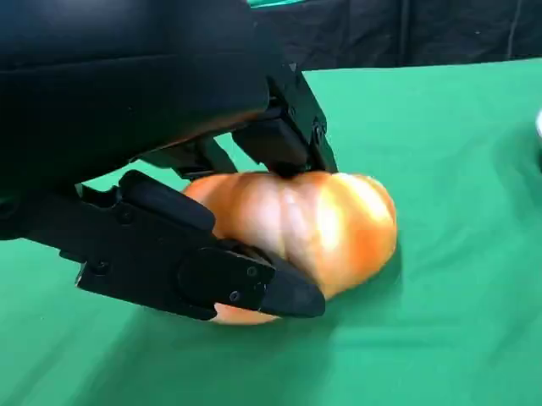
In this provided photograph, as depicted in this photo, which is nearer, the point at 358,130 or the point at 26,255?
the point at 26,255

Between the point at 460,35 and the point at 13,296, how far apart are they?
3.291ft

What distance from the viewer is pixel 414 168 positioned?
22.0cm

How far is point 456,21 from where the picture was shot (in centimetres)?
80.7

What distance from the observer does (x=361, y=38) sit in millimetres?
923

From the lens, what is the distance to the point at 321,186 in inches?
5.19

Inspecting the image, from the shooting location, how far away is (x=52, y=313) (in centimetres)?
16.6

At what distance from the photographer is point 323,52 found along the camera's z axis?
3.214 ft

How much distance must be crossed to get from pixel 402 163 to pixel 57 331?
221 millimetres

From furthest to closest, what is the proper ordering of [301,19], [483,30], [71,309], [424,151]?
[301,19], [483,30], [424,151], [71,309]

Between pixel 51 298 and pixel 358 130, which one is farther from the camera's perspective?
pixel 358 130

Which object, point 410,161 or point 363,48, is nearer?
point 410,161

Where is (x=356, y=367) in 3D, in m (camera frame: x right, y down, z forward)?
(0.031, 0.063, 0.127)

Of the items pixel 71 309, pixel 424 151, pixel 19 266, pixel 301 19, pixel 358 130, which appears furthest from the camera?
pixel 301 19

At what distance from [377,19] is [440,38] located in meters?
0.171

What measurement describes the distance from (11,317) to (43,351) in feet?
0.114

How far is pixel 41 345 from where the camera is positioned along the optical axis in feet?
0.496

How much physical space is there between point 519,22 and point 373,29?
0.334m

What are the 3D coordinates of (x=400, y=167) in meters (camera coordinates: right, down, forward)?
(0.083, -0.025, 0.223)

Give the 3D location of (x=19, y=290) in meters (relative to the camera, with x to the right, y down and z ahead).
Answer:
(-0.141, 0.048, 0.182)

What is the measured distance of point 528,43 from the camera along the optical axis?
783 millimetres

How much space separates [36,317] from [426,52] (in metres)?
0.988

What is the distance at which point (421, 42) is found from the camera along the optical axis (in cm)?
86.3
